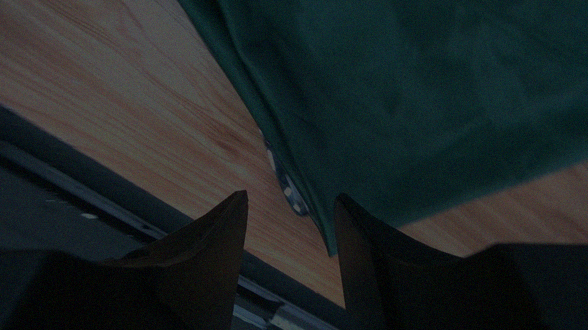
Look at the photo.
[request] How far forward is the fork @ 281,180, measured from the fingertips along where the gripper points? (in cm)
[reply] Along where the gripper points, the separation between its tips and the fork @ 281,180 is 3.1 cm.
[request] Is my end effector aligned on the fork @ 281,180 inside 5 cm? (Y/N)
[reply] Y
